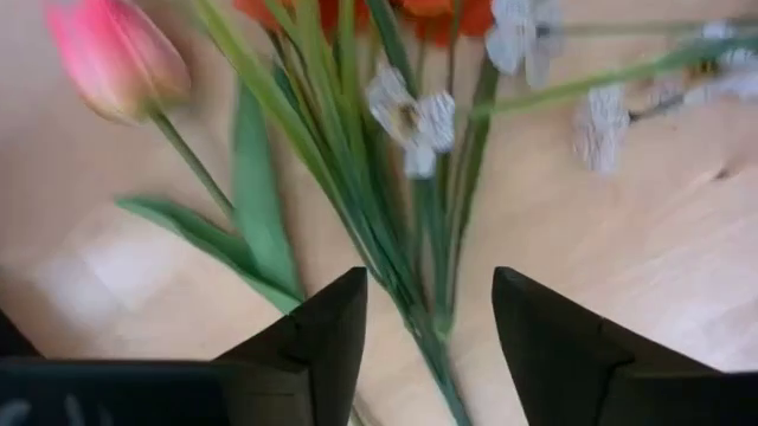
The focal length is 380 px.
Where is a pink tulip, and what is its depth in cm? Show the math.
Position in the image: (124, 65)
Edge pixels: (70, 75), (158, 28)
Size in pixels = sqrt((158 - 70)^2 + (75 - 28)^2) = 100 px
Actual size: about 3.1 cm
Depth = focal length * actual size / size in pixels = 380 * 3.1 / 100 = 11.8 cm
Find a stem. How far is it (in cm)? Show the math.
Position in the image: (159, 117)
Edge pixels: (155, 113), (232, 213)
Size in pixels = sqrt((232 - 155)^2 + (213 - 113)^2) = 126 px
Actual size: about 4.5 cm
Depth = focal length * actual size / size in pixels = 380 * 4.5 / 126 = 13.6 cm
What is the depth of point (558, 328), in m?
0.067
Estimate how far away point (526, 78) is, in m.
0.139
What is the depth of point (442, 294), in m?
0.154
